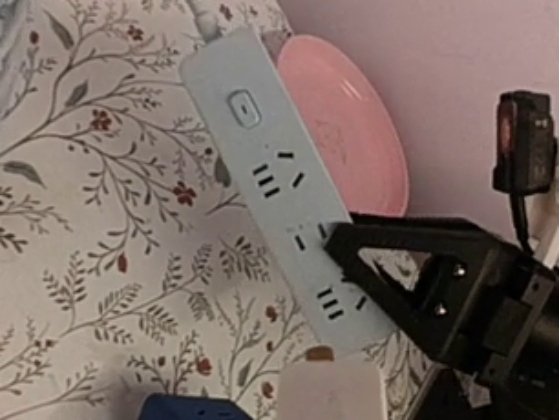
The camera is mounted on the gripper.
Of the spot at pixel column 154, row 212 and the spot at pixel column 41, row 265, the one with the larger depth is the spot at pixel column 154, row 212.
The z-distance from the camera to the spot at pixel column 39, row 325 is 29.7 centimetres.
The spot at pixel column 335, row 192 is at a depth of 30.4 centimetres.
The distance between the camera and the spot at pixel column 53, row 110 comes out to 35.3 centimetres.
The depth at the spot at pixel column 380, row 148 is 62.3 centimetres.
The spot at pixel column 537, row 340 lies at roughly 28.9 centimetres from the camera.
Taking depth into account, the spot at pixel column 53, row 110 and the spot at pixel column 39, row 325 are 13.1 centimetres apart.
